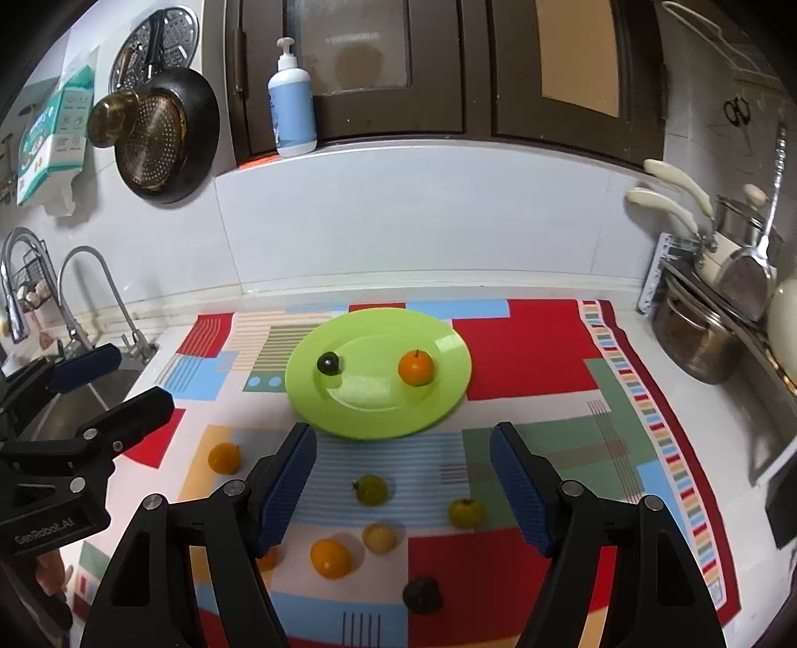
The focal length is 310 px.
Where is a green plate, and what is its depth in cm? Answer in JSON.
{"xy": [366, 404], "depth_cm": 32.9}
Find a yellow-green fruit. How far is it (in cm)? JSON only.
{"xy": [466, 514], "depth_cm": 21.0}
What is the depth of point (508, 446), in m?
0.094
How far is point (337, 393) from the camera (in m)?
0.342
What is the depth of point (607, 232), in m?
0.392
